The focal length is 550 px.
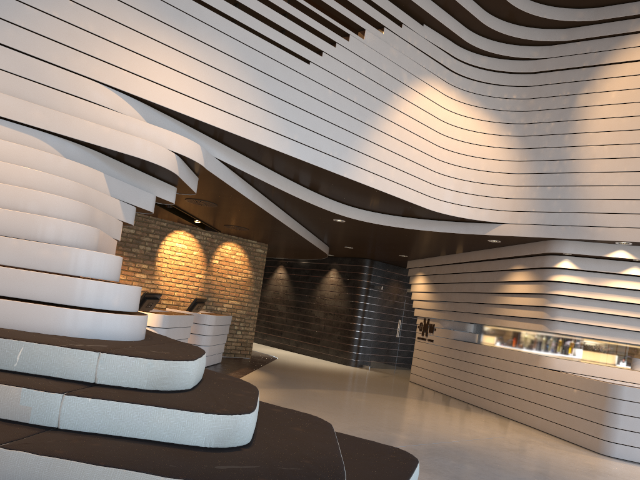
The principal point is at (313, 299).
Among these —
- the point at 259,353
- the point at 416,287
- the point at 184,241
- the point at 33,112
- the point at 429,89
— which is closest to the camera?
the point at 33,112

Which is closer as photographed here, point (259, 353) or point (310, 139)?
point (310, 139)

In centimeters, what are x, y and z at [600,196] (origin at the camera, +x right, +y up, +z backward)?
(373, 134, -717)

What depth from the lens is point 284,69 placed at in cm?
582

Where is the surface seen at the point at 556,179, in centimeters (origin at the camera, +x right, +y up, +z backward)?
(331, 163, -750)

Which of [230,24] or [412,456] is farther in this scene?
[230,24]

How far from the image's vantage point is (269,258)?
16494mm

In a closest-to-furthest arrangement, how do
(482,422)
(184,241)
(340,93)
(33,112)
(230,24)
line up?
(33,112)
(230,24)
(340,93)
(482,422)
(184,241)

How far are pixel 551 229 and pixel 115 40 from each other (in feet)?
19.0

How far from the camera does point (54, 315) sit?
314 cm

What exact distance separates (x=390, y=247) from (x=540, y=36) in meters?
4.56

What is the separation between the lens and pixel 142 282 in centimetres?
1026

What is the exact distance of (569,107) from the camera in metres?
7.50

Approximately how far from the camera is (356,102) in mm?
6565

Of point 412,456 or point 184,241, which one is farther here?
point 184,241

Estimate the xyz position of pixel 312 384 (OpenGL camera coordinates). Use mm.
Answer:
(-13, -1444, -9421)

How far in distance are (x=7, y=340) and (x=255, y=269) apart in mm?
9205

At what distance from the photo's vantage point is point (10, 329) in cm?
311

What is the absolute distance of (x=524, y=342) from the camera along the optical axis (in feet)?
30.0

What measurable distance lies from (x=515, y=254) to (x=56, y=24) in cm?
673

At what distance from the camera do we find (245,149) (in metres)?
6.02

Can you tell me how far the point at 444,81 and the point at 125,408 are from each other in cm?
677

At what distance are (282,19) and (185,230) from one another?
18.6 feet
